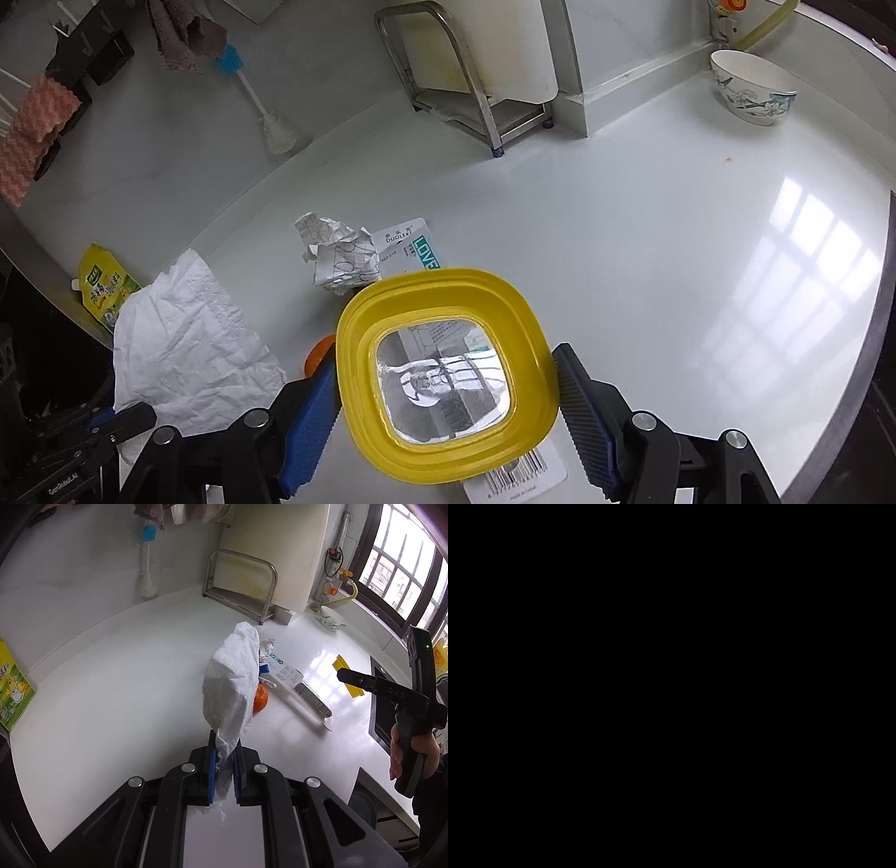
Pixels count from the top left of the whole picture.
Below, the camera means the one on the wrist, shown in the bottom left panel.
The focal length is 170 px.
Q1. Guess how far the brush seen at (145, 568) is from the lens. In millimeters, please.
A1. 282 mm

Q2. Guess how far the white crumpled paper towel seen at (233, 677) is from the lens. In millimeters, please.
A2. 96 mm

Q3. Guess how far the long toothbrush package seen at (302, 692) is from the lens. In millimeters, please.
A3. 279 mm

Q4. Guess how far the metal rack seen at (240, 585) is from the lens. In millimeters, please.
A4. 391 mm

